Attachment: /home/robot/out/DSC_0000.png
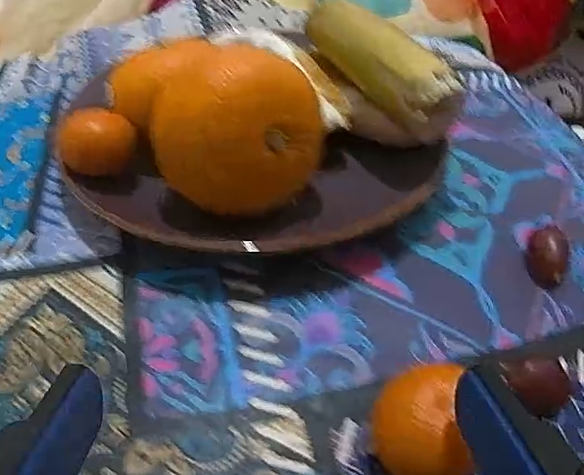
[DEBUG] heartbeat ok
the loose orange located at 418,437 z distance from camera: 12.3 cm
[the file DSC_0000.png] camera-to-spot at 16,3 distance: 43.5 cm
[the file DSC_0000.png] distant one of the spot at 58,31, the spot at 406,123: The spot at 58,31
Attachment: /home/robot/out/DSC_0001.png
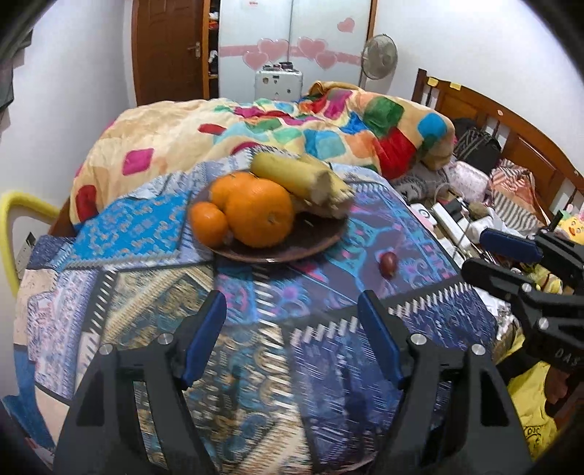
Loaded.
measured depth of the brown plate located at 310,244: 22.8 cm
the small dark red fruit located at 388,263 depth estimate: 21.6 cm
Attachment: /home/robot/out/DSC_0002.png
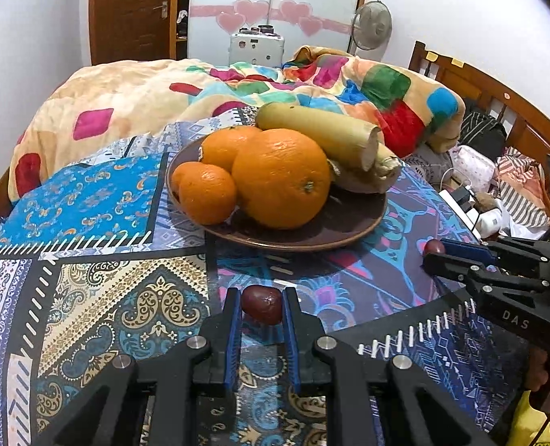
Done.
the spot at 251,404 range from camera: 9.6 cm
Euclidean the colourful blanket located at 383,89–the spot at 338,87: 16.8 cm
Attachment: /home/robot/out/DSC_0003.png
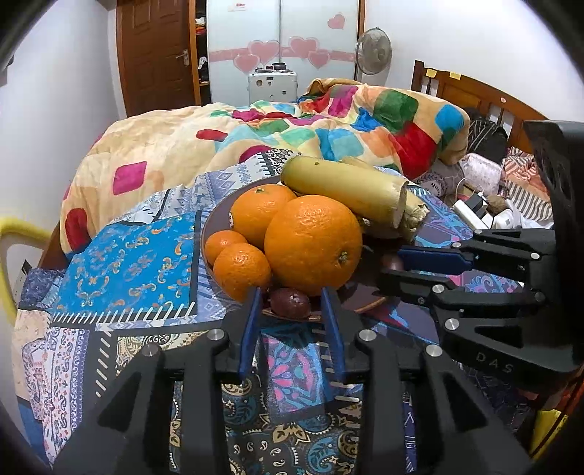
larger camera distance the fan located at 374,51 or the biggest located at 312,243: The fan
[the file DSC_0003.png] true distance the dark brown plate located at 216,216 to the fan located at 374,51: 179.7 cm
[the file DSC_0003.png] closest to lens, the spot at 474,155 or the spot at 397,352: The spot at 397,352
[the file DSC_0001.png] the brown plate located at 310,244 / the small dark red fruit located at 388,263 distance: 8.3 cm
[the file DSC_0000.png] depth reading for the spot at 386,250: 20.7 cm
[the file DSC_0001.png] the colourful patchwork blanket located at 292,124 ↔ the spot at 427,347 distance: 69.1 cm
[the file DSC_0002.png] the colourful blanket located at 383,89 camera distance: 59.3 cm
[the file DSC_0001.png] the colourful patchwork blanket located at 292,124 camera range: 63.6 cm
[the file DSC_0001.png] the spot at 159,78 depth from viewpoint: 168.3 cm
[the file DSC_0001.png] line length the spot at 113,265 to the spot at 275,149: 38.8 cm
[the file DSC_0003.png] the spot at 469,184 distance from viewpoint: 68.4 cm
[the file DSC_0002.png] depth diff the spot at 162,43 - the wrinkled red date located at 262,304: 161.7 cm
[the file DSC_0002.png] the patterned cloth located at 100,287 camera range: 13.0 cm
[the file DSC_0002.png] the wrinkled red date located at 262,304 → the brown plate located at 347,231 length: 8.8 cm
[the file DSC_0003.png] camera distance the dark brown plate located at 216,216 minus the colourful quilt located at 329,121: -36.8 cm
